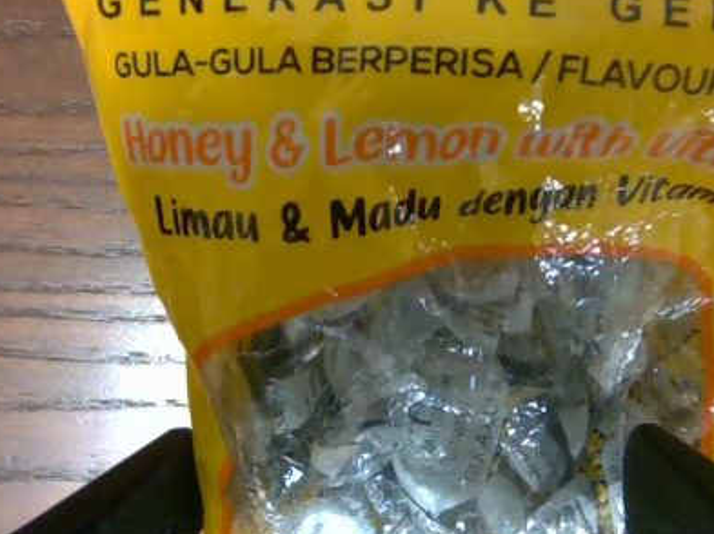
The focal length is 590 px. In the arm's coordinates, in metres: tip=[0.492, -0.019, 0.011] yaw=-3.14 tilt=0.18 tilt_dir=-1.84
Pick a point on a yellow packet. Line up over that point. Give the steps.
Yellow packet: at (493, 148)
Spot straight below the gripper: (403, 473)
Error right in the image ≈ 0.010 m
Error up in the image ≈ 0.053 m
Image right, in the arm's axes = (cos(yaw), sin(yaw)) = (cos(-3.14), sin(-3.14)) = (-1.000, -0.002)
Image up, in the arm's axes = (-sin(yaw), cos(yaw)) = (0.002, -1.000)
Move = error right × image right + error up × image up = 0.010 × (-1.000, -0.002) + 0.053 × (0.002, -1.000) = (-0.010, -0.053) m
Target = tip + move = (0.492, -0.019) + (-0.010, -0.053) = (0.482, -0.072) m
Length of the move = √((-0.010)² + (-0.053)²) = 0.054 m
Lined up already (within 0.02 m)? 0.054 ≥ 0.02, so no
